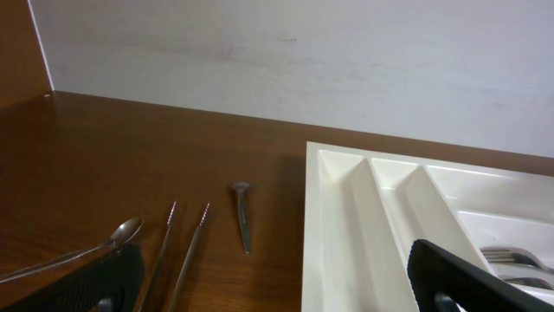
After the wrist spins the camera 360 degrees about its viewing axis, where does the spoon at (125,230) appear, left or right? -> left
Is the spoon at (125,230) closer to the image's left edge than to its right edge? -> yes
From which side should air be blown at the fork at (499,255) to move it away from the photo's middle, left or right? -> left
